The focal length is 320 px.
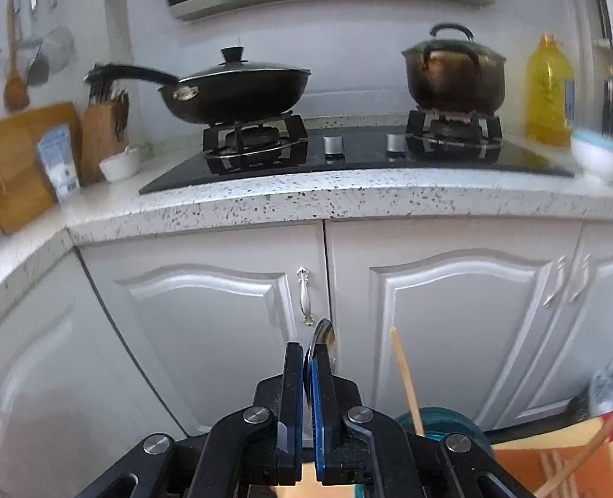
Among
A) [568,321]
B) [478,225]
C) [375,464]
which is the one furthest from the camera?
[568,321]

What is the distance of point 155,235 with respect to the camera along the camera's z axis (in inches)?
17.46

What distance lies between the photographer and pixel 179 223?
412 millimetres

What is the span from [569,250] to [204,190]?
0.599 metres

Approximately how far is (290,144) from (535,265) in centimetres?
50.9

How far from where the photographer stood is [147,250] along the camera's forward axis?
46.1 centimetres

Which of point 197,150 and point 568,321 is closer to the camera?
point 568,321

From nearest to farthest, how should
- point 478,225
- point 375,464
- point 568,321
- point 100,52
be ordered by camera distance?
point 375,464 < point 478,225 < point 568,321 < point 100,52

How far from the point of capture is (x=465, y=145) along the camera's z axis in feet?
1.780

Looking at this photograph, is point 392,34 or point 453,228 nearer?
point 453,228

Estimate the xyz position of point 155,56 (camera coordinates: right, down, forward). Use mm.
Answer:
(-467, -621, 786)

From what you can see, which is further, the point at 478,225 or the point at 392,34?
the point at 392,34

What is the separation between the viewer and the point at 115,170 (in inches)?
25.38

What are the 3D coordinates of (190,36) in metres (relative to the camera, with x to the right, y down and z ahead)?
(-0.343, -0.655, 0.757)

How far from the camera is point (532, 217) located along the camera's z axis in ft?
1.257

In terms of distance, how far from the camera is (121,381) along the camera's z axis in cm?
55.7

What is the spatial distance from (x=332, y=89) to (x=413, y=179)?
0.584m

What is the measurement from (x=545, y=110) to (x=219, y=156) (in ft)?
2.909

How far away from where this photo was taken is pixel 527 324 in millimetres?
484

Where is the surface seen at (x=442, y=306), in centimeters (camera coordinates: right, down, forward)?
(22.2, 9.0, 47.7)

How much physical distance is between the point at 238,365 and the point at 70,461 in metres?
0.398

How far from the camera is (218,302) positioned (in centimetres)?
50.4

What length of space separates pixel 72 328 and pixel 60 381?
0.329 feet
